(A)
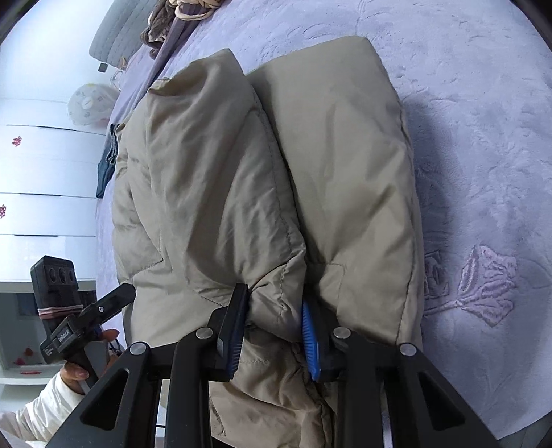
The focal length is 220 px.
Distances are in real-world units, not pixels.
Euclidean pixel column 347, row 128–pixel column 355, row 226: 1.7in
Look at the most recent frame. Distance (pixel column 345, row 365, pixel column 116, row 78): 84.1in
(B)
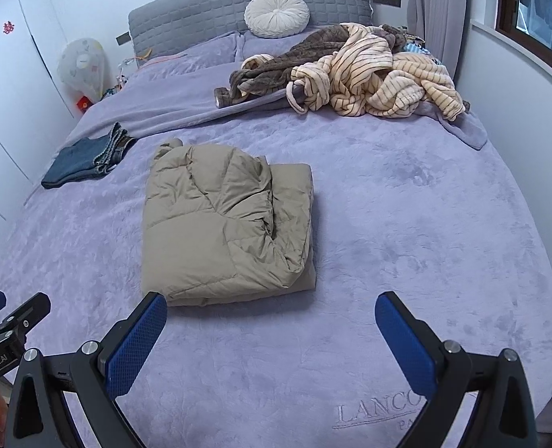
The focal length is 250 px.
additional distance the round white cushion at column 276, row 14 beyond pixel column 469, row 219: 23.7in
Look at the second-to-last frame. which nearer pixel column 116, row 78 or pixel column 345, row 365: pixel column 345, row 365
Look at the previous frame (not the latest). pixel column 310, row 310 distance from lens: 3.6in
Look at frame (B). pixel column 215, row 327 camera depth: 14.4in
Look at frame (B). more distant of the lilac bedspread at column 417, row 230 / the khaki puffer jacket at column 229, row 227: the lilac bedspread
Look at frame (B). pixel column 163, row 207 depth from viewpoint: 15.5in
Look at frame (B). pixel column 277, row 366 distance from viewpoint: 12.4in
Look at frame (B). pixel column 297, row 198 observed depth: 15.5in
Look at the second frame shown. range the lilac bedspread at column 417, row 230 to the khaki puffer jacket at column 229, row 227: 13.3in
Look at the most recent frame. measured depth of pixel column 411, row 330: 3.0in
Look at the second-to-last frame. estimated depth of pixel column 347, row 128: 3.5in
